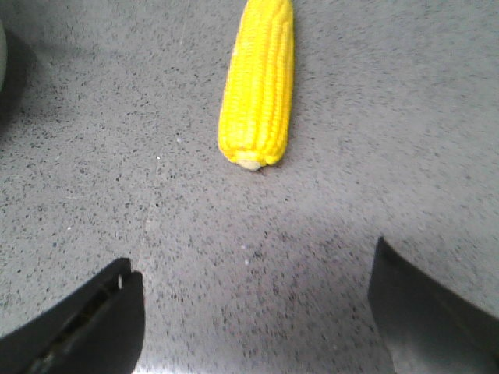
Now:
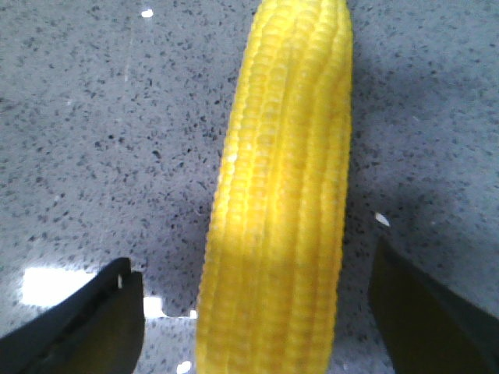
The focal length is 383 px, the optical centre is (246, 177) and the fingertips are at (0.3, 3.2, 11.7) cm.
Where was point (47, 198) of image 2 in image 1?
[137, 95]
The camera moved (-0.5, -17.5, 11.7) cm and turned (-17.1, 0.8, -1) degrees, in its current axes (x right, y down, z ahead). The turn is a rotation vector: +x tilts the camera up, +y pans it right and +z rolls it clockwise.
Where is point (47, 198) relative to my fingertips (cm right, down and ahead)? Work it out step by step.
Same point in image 1: (137, 95)
Lens distortion: small
With the camera's turn undone = (137, 95) rotated by (17.1, -0.8, 1) degrees = (120, -40)
Disparity in y = -40 - 198 = -238 px
Pixels from centre = -40 - 177 = -217 px
Depth = (focal length × move down - pixels from centre × move ahead) / disparity = (383 × (-17.5) - (-217) × 11.7) / (-238) = (-6702.5 - (-2538.9)) / (-238) = -4163.6 / (-238) = 17.5 cm
Right of the camera = (x - centre x) × depth / focal length = (47 - 246) × 17.5 / 383 = -9.1 cm
Down from the camera = (y - centre y) × depth / focal length = (198 - 177) × 17.5 / 383 = 1.0 cm
From the fingertips = (right, down, depth) - fingertips = (-9.1, 1.0, 17.5) - (0.3, 3.2, 11.7) = (-9.4, -2.2, 5.8) cm
Between the fingers? no
